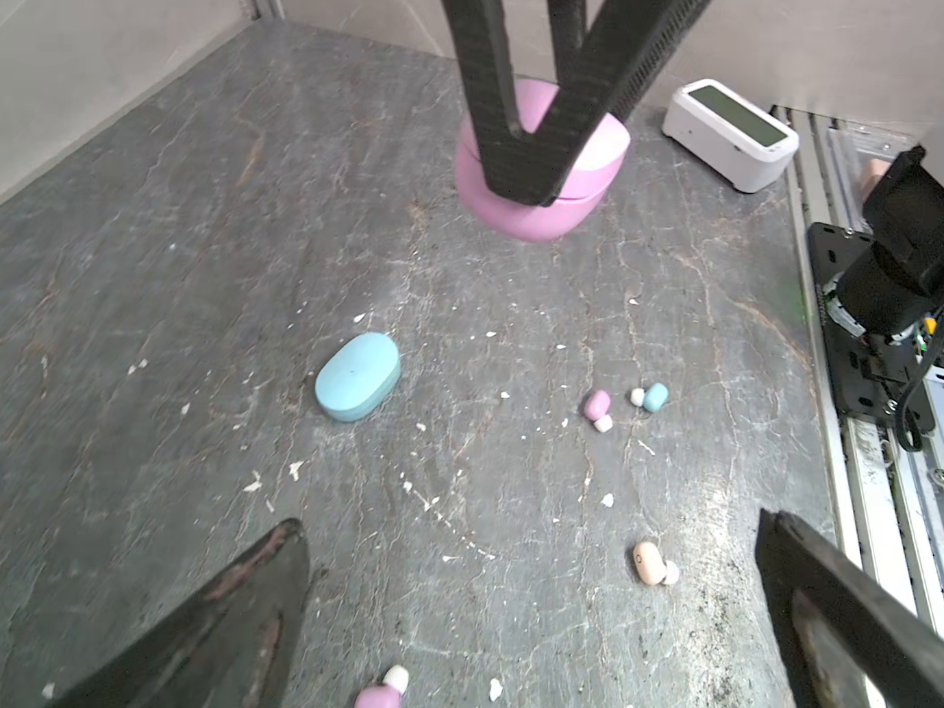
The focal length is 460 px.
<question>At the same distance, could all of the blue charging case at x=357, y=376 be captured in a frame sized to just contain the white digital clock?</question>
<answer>yes</answer>
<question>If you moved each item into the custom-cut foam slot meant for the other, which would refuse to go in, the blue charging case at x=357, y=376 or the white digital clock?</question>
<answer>the white digital clock</answer>
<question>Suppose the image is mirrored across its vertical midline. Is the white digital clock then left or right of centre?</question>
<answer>left</answer>
